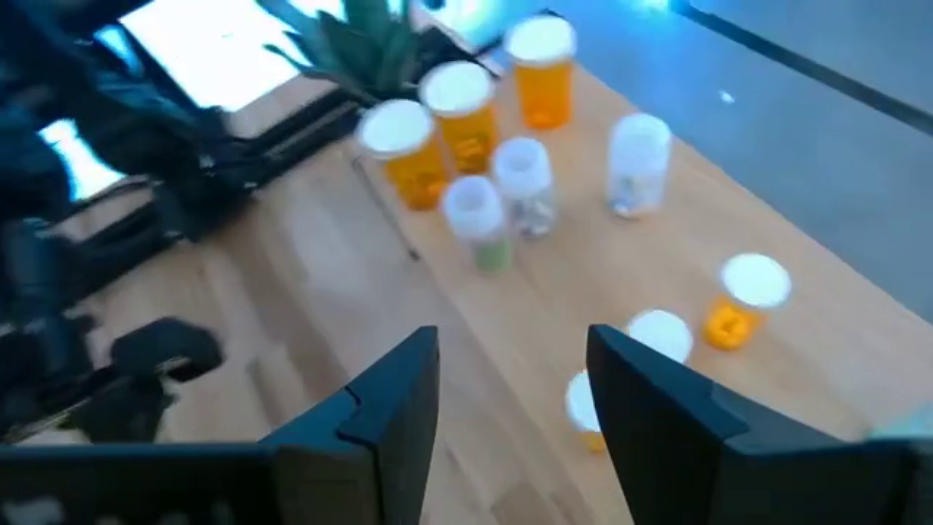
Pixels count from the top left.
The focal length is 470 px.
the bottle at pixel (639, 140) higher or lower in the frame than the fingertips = higher
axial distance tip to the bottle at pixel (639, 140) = 6.8 in
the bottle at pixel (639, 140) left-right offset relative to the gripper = right 3.1 in
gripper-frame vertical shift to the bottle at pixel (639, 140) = up 1.1 in
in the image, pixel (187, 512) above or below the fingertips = below
